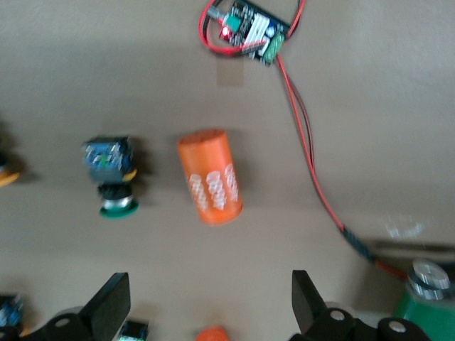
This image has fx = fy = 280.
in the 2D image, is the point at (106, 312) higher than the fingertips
no

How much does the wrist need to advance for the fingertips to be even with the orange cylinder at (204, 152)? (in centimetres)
7.6 centimetres

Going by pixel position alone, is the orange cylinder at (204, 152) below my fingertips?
no

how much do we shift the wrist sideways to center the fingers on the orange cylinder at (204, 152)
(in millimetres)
left 11 millimetres

